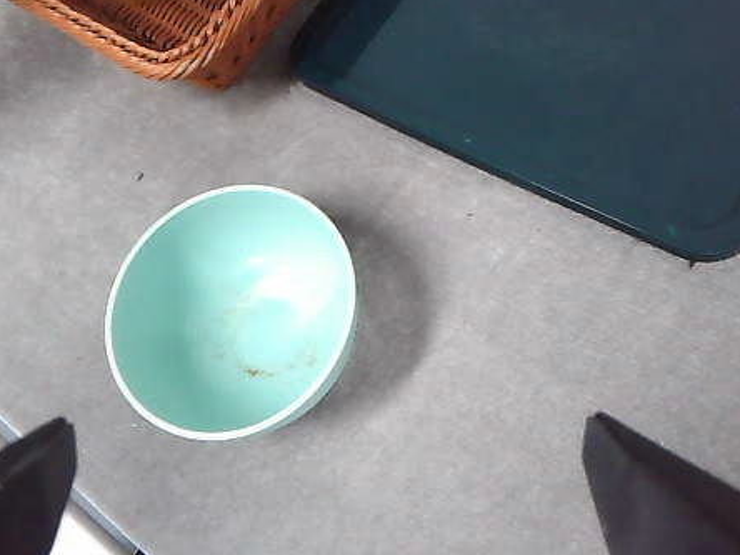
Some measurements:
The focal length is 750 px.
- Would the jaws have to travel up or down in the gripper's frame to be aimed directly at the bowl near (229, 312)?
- To aim directly at the bowl near (229, 312), the end effector must shift, in its own frame, down.
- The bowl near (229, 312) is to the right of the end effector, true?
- no
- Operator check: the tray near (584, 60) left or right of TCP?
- right
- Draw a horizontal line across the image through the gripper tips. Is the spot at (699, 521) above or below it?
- The spot at (699, 521) appears below the gripper tips in the image.
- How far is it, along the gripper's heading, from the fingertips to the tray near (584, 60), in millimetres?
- Around 299 mm forward.
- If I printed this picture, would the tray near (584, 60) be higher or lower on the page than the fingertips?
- The tray near (584, 60) is higher in the picture.
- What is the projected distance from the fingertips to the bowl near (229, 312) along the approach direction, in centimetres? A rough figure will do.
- Something like 26 cm.
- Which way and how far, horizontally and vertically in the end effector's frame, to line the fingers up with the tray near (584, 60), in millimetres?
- The gripper should go 132 mm right and 27 mm up.
